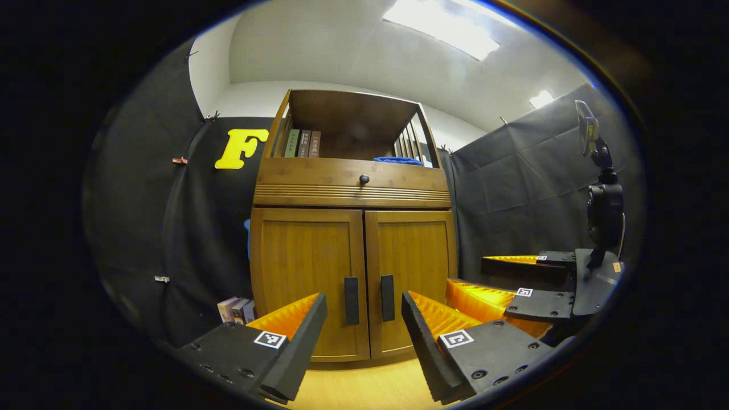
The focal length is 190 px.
From the lens, the point at (343,122) is about 83.6 cm away.
Comparing the point at (386,276) with the point at (380,111), the nearer to the camera is the point at (386,276).
Comparing the point at (254,163) with the point at (286,234), the nearer to the camera is the point at (286,234).
The point at (250,232) sits 37.9 cm from the camera.
Straight-line distance, the point at (286,234) to the point at (343,122): 71.3 cm.
The point at (371,205) appears at a camera distance of 46.7 cm.
